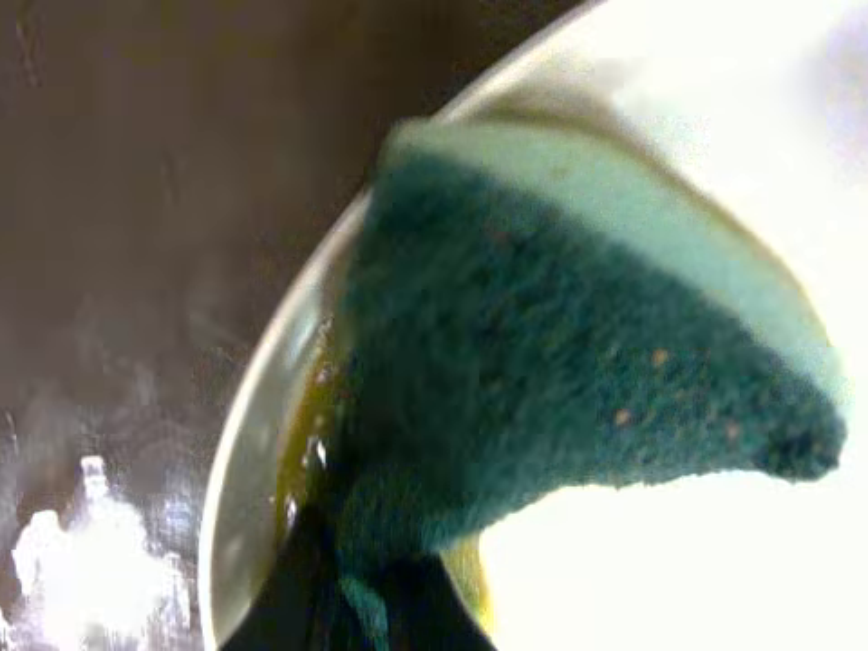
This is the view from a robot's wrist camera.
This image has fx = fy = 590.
The green sponge at [590, 346] has a width of 6.7 cm.
The green sponge at [590, 346] has a depth from the camera of 8.2 cm.
